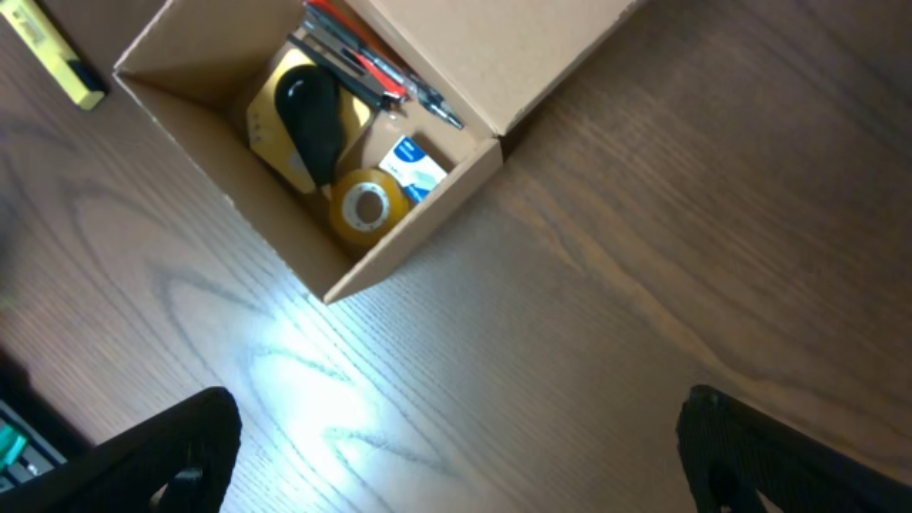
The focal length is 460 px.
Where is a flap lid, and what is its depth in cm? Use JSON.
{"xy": [502, 47], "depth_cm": 23.4}
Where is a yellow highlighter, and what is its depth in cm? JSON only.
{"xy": [67, 69], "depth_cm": 36.6}
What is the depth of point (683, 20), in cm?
31.6
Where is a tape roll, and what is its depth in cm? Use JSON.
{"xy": [368, 208], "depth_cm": 33.8}
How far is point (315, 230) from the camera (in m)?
0.342
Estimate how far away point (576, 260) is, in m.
0.336
